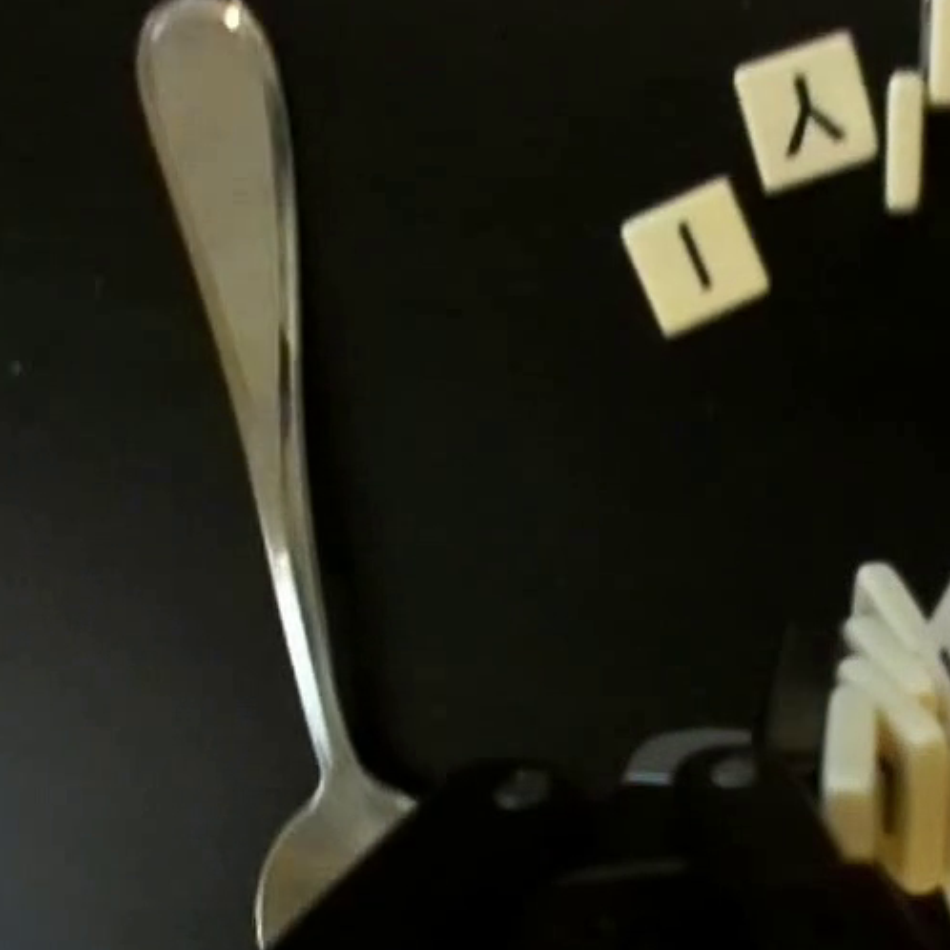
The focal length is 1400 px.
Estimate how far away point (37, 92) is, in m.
0.232
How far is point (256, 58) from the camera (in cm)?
22.6
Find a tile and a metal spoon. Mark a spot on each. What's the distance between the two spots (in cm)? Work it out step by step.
Tile: pixel (800, 86), depth ≈ 21.7 cm
Metal spoon: pixel (206, 73), depth ≈ 22.7 cm
Difference in the image plane ≈ 9.5 cm
Depth difference = 22.7 - 21.7 = 1.0 cm
Total distance = √(difference in the image plane² + depth difference²) = √(9.5² + 1.0²) = 9.6 cm
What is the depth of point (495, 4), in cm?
22.2
